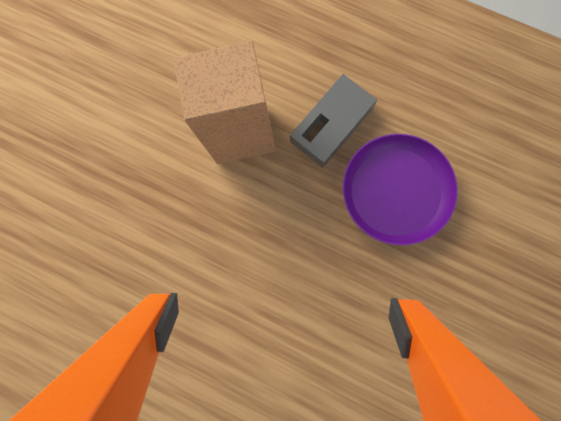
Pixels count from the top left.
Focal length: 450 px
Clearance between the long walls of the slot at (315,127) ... 1.1 cm
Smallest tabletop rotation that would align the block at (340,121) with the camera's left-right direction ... 50 degrees
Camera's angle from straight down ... 9 degrees
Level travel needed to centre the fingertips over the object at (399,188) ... 13.1 cm
